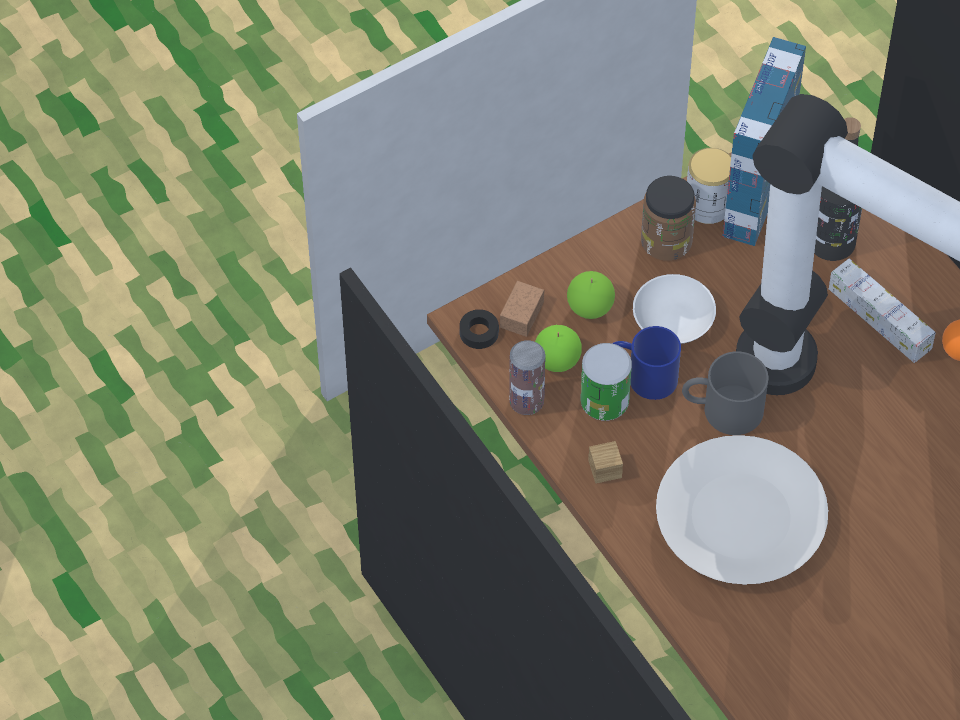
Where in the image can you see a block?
(605, 462)

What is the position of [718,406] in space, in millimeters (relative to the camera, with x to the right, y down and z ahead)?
(357, 70, 4571)

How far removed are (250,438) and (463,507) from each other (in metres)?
0.994

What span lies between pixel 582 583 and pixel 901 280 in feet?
2.819

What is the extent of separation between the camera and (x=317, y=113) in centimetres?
480.6

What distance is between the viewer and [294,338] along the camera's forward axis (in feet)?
18.263

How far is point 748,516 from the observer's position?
453.7 centimetres

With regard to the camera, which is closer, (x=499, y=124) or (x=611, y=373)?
(x=611, y=373)

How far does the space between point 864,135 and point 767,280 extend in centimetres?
141.6

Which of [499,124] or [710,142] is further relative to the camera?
[710,142]

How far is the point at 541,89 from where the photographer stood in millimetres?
5124

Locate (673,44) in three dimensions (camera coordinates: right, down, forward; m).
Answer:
(0.334, -0.544, 5.258)

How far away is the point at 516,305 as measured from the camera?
470.6cm

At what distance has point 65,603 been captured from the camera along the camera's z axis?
5271 millimetres

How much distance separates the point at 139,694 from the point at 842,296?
4.563 feet

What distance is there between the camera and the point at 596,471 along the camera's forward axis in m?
4.544

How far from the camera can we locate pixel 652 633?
5.235m
